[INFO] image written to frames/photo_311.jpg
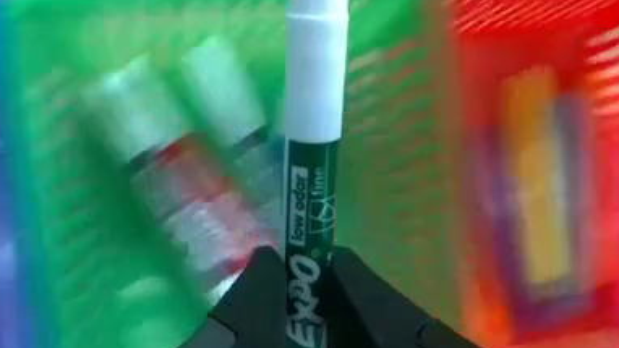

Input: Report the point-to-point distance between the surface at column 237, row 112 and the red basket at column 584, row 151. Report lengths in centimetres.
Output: 14.2 centimeters.
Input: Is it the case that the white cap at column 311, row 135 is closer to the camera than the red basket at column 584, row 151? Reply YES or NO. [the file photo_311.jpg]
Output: YES.
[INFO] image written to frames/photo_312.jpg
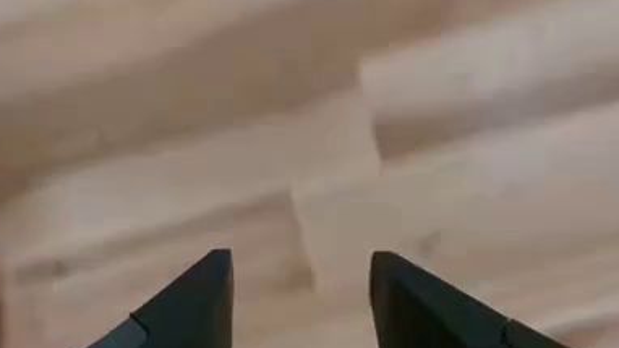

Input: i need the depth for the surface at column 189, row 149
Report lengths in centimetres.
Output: 22.3 centimeters.
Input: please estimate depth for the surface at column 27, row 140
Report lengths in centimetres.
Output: 21.9 centimeters.
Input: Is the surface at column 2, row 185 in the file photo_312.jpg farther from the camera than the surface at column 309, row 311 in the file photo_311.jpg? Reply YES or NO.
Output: YES.
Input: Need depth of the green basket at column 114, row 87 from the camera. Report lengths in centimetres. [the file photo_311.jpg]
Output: 16.1 centimeters.
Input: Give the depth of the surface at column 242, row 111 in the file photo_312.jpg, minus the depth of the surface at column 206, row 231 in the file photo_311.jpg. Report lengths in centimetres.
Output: 5.8 centimeters.
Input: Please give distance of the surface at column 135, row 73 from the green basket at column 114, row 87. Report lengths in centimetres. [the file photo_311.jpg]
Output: 0.8 centimeters.
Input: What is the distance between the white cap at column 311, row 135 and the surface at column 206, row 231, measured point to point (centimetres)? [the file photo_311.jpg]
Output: 8.9 centimeters.
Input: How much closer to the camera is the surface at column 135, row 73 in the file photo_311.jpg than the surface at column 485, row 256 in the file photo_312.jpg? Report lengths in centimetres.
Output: 7.4 centimeters.
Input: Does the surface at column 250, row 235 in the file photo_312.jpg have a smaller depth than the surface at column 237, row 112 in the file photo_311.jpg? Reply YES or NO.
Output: NO.
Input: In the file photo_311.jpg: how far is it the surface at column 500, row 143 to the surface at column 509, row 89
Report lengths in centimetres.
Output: 2.2 centimeters.
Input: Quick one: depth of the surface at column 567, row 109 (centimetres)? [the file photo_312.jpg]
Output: 23.0 centimeters.
